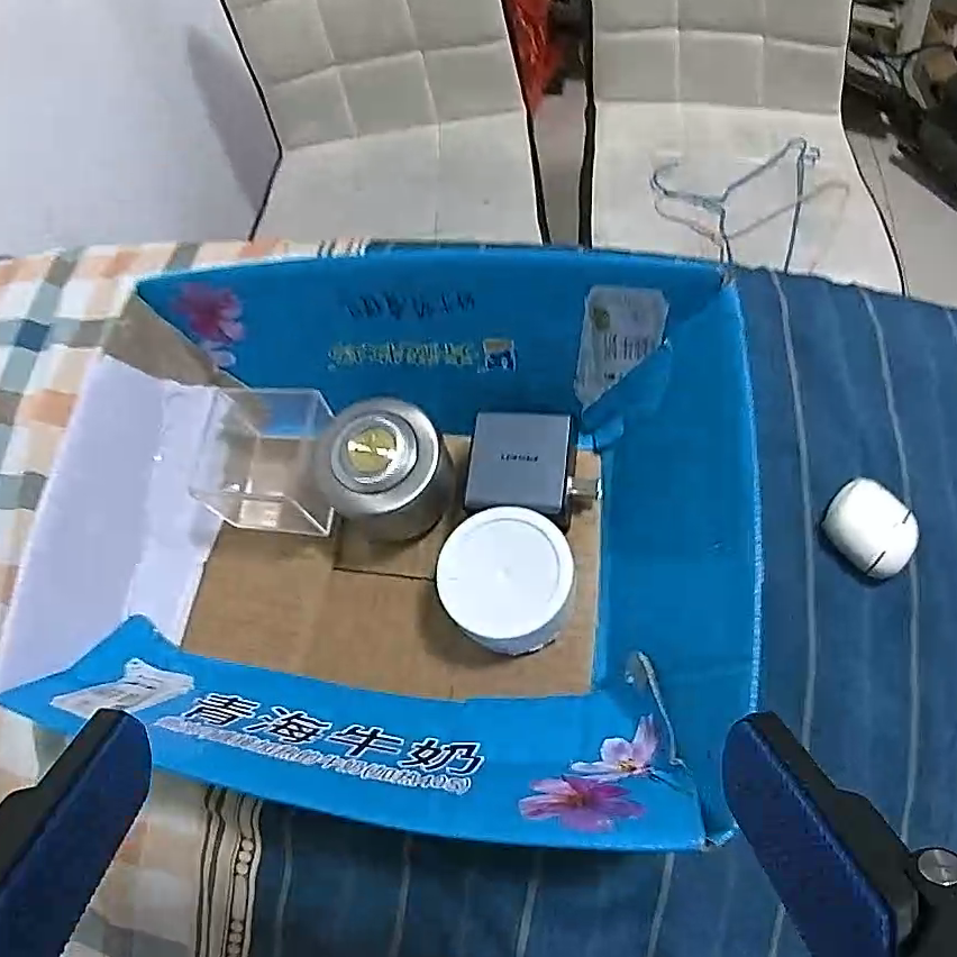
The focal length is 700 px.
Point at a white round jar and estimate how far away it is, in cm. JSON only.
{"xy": [506, 582], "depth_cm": 33.9}
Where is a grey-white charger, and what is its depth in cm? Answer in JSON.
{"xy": [517, 458], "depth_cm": 36.8}
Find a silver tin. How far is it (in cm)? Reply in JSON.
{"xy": [379, 470], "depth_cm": 36.1}
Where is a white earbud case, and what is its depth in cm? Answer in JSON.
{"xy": [871, 528], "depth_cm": 33.2}
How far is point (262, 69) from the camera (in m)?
0.90
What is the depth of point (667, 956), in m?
0.30
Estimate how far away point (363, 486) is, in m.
0.36
